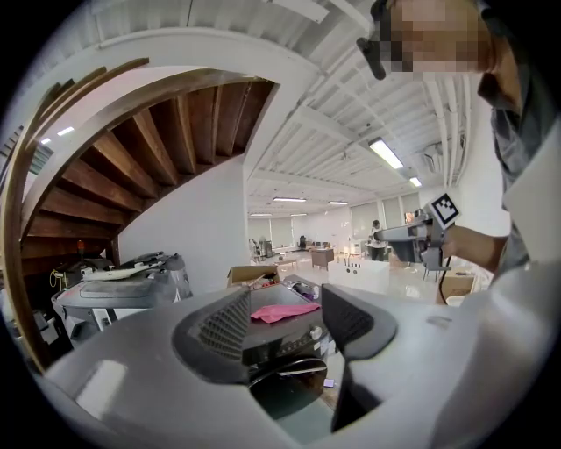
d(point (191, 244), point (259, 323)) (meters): 1.4
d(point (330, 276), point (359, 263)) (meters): 1.0
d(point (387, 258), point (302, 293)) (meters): 4.5
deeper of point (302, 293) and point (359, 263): point (359, 263)
